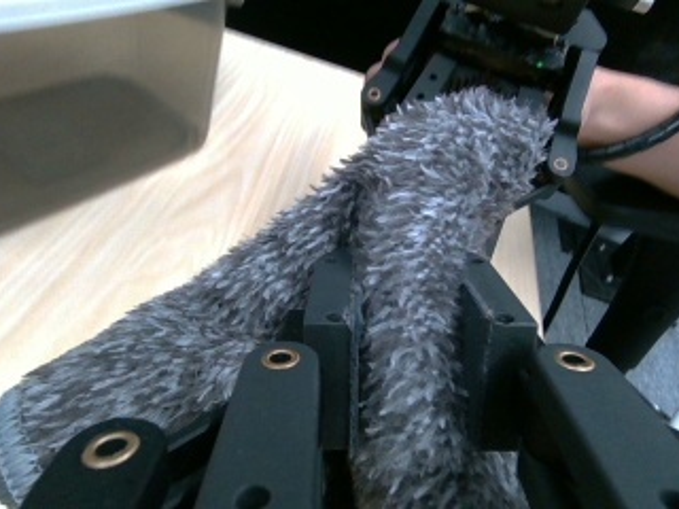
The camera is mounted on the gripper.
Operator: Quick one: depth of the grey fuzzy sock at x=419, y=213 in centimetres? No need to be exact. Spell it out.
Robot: Ten centimetres.
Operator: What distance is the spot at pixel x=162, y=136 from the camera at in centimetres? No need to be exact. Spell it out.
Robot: Thirty-one centimetres.
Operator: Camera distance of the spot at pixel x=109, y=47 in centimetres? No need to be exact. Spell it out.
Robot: Twenty-four centimetres.
